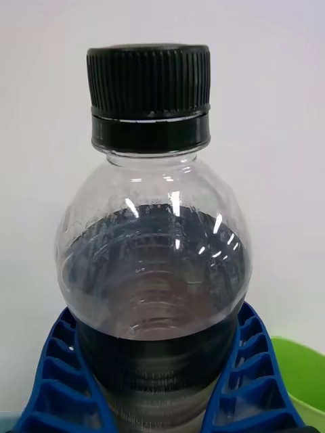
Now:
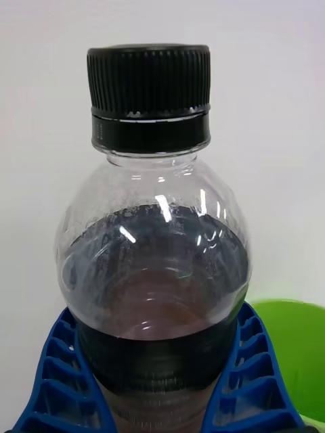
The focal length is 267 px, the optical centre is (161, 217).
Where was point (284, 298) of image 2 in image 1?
[295, 339]
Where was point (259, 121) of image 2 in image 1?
[304, 218]
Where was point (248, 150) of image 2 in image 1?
[294, 232]
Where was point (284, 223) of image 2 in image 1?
[306, 285]
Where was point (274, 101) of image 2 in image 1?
[315, 209]
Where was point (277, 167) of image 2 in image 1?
[309, 247]
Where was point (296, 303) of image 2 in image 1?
[303, 344]
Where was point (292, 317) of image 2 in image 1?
[299, 354]
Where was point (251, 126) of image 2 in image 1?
[299, 219]
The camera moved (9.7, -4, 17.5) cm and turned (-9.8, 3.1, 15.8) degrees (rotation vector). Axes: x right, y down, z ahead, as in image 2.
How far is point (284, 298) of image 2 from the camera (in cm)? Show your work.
Match in image 1: (295, 339)
Lens distortion: small
Corrected for the turn = (295, 339) rotated by (9.8, -3.1, -15.8) degrees = (291, 250)
Disparity in y = 250 - 298 = -48 px
Pixels from centre = 250 - 217 = 33 px
Depth = (focal length · move down - pixels from centre · move ahead) / disparity = (267 · (-4) - 33 · 17.5) / (-48) = (-1068 - 577.5) / (-48) = -1645.5 / (-48) = 34.3 cm
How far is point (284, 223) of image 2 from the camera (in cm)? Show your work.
Match in image 1: (306, 285)
Lens distortion: small
Corrected for the turn = (306, 285) rotated by (9.8, -3.1, -15.8) degrees = (292, 199)
Disparity in y = 199 - 223 = -24 px
Pixels from centre = 199 - 217 = -18 px
Depth = (focal length · move down - pixels from centre · move ahead) / disparity = (267 · (-4) - (-18) · 17.5) / (-24) = (-1068 - (-315)) / (-24) = -753 / (-24) = 31.4 cm
